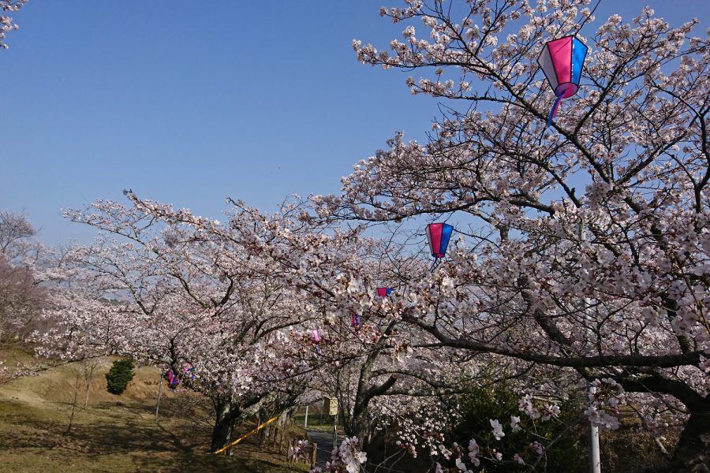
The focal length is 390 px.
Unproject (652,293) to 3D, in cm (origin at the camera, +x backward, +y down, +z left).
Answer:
(-255, 37, -194)

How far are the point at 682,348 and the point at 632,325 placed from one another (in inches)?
60.7

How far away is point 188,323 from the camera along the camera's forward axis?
9.97 metres

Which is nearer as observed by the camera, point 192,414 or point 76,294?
point 192,414

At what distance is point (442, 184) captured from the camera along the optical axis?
19.5 ft

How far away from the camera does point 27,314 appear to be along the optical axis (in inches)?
790

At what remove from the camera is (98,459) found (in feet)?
31.9

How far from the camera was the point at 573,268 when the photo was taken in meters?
3.07

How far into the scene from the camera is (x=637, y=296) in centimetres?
254

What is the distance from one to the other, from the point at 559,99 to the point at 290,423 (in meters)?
20.9

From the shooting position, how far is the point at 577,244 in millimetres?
3016

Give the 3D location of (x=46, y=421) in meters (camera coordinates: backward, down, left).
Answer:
(-12.21, 5.75, 9.59)

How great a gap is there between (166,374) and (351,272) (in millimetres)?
13942

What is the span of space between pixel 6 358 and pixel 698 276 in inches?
957

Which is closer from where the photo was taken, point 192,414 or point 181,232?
point 181,232

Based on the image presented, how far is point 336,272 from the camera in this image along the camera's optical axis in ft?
12.0

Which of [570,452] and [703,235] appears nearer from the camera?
[703,235]

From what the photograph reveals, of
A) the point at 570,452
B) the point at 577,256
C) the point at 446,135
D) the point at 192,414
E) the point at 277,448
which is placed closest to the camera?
the point at 577,256

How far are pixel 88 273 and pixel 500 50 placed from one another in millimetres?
14943

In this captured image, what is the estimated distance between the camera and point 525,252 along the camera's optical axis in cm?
364

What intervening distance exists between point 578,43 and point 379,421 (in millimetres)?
13424

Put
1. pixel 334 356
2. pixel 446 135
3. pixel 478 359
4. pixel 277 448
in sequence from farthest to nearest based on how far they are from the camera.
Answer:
pixel 277 448
pixel 478 359
pixel 446 135
pixel 334 356

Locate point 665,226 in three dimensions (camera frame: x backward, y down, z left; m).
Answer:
(-3.37, -0.08, -2.66)
